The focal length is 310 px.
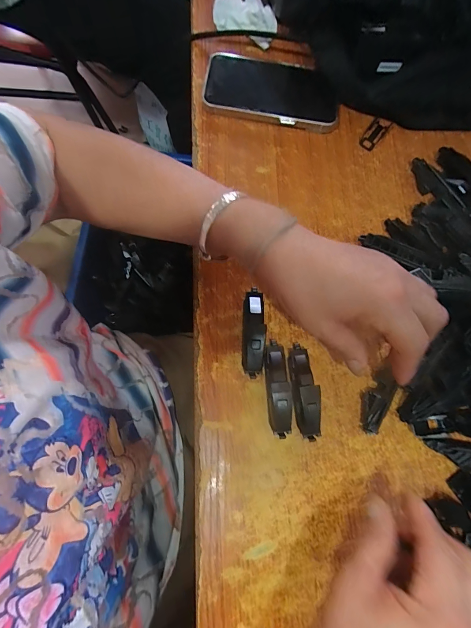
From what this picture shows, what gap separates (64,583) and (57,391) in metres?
0.11

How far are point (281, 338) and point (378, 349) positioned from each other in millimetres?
94

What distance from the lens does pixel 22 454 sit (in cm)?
18.5

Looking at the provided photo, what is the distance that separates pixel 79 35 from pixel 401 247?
721 millimetres

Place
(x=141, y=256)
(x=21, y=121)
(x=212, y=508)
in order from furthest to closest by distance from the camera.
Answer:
(x=141, y=256) → (x=212, y=508) → (x=21, y=121)

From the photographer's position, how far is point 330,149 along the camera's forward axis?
346 mm

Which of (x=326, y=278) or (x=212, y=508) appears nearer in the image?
(x=326, y=278)

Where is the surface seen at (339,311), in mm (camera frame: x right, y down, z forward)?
(71, -2, 209)

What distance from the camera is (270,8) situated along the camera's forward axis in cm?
37.4

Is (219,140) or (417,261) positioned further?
(219,140)

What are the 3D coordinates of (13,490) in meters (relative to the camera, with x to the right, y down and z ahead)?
(-0.124, 0.098, 0.172)

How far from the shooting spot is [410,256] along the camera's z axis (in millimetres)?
299

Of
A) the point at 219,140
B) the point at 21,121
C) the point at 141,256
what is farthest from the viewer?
the point at 141,256

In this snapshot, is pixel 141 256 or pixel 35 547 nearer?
pixel 35 547

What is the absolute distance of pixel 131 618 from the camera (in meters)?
0.25

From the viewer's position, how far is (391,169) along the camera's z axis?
347 mm

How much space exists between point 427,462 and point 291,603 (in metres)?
0.16

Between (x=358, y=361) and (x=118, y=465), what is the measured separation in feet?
0.71

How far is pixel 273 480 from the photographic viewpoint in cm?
26.2

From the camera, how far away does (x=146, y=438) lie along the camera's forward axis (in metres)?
0.33

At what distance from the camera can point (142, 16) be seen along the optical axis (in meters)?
0.58

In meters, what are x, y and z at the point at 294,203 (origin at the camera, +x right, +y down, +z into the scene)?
(0.062, -0.116, 0.324)

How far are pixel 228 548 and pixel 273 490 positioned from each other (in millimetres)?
56
